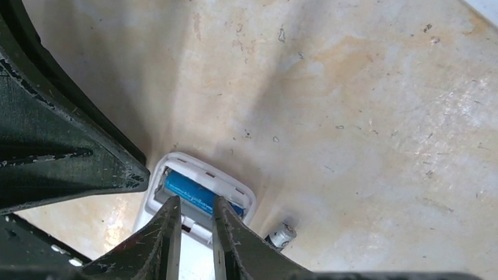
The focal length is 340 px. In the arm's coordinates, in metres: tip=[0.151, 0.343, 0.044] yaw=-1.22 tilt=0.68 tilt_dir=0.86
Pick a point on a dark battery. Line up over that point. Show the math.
Dark battery: pixel (280, 235)
Where the gripper would land: (210, 188)
Offset right in the picture ≈ 0.033 m
Offset up in the picture ≈ -0.023 m
Picture right, in the arm's axes = (cos(yaw), sin(yaw)) = (cos(-1.22), sin(-1.22)) = (0.344, -0.939)
Picture up, in the arm's axes = (-sin(yaw), cos(yaw)) = (0.939, 0.344)
Move = offset right × picture right + offset up × picture up = 0.033 × (0.344, -0.939) + (-0.023) × (0.939, 0.344) = (-0.010, -0.039) m
Target = tip + move = (0.151, 0.343) + (-0.010, -0.039) = (0.141, 0.304) m
Length of the move = √((-0.010)² + (-0.039)²) = 0.040 m
Already lined up (within 0.02 m)? 0.040 ≥ 0.02, so no
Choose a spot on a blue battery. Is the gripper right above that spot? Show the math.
Blue battery: pixel (191, 192)
Where the gripper would land: (210, 188)
Offset right in the picture ≈ -0.010 m
Offset up in the picture ≈ -0.003 m
Picture right, in the arm's axes = (cos(yaw), sin(yaw)) = (cos(-1.22), sin(-1.22)) = (0.344, -0.939)
Picture up, in the arm's axes = (-sin(yaw), cos(yaw)) = (0.939, 0.344)
Move = offset right × picture right + offset up × picture up = -0.010 × (0.344, -0.939) + (-0.003) × (0.939, 0.344) = (-0.006, 0.008) m
Target = tip + move = (0.151, 0.343) + (-0.006, 0.008) = (0.145, 0.351) m
Length of the move = √((-0.006)² + 0.008²) = 0.010 m
Lined up (within 0.02 m)? 0.010 < 0.02, so yes
